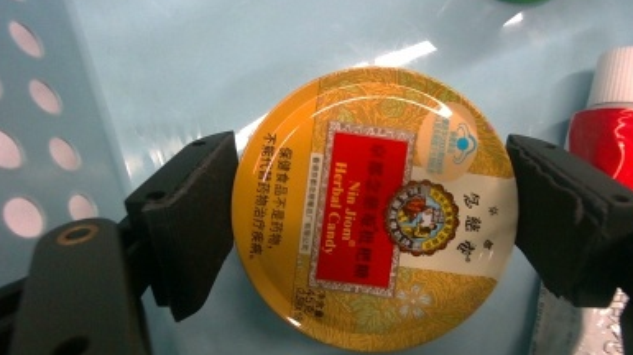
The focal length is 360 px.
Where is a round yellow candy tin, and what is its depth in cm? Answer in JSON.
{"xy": [359, 122], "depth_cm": 7.9}
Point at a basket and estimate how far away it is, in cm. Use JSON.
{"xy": [46, 91], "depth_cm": 9.4}
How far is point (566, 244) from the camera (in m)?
0.071
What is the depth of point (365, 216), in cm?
7.9
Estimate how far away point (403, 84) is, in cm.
7.9
